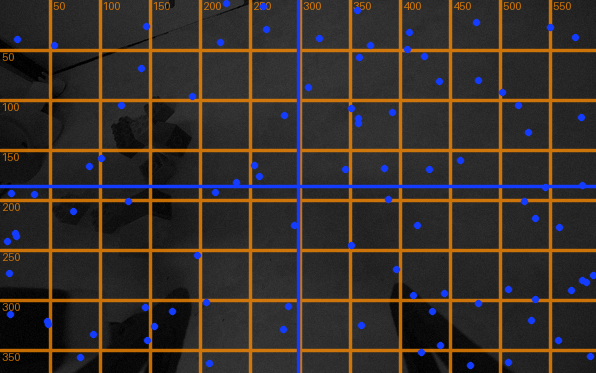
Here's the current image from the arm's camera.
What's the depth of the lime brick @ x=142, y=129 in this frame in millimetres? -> 322mm
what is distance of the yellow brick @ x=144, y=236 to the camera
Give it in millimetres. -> 229mm
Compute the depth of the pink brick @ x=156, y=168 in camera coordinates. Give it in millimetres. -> 279mm
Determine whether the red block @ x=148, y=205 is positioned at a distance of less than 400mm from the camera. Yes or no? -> yes
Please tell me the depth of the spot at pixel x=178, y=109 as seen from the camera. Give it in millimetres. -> 348mm
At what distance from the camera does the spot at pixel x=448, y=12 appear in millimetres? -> 260mm
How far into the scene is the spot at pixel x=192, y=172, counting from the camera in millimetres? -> 287mm
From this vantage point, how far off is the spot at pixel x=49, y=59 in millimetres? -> 564mm
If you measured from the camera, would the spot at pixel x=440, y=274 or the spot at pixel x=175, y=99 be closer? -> the spot at pixel x=440, y=274
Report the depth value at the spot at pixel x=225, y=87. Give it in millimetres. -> 333mm
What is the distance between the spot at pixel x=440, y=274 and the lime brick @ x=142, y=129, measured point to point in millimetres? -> 407mm
